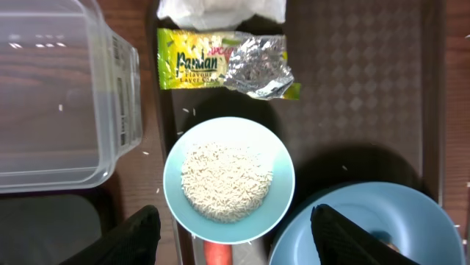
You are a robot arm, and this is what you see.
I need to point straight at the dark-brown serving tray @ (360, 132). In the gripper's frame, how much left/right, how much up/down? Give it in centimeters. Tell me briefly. The gripper should go 13.7 cm right and 4.3 cm down.
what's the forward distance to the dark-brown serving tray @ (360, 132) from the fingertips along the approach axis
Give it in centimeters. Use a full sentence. Along where the gripper points, the separation between its tips and the dark-brown serving tray @ (360, 132) is 16.6 cm.
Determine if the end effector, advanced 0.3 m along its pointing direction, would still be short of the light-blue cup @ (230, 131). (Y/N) N
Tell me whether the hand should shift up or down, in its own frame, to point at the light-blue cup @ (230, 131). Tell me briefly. It's down in the gripper's frame.
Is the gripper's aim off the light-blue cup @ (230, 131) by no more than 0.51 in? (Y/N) N
